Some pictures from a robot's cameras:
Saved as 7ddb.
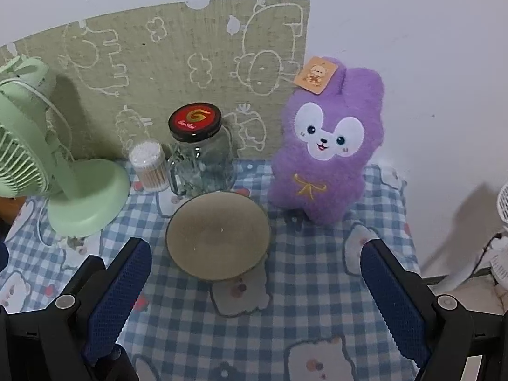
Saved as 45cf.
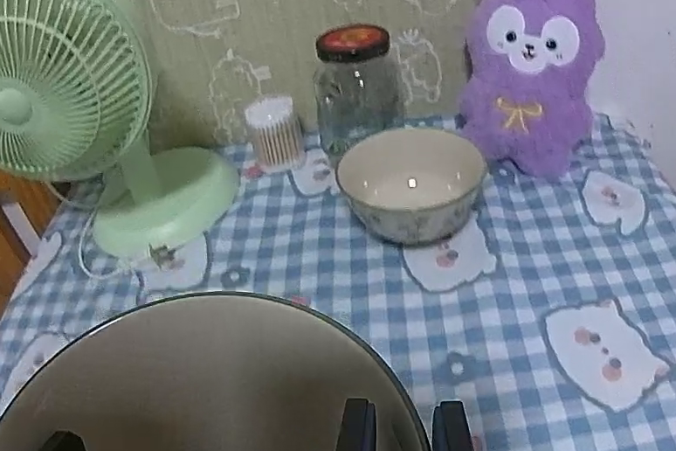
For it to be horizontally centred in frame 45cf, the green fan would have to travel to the right.
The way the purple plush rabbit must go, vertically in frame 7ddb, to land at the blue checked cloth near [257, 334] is down.
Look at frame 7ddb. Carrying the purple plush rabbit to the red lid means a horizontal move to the left in the frame.
